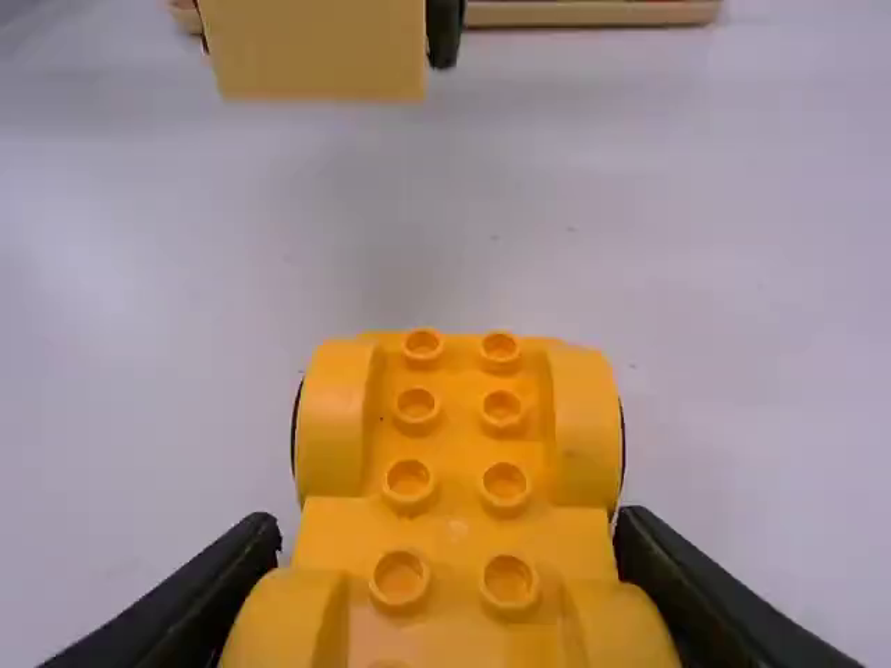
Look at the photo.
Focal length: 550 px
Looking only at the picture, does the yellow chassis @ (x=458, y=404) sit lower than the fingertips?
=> no
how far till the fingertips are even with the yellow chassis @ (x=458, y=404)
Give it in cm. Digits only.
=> 1.7
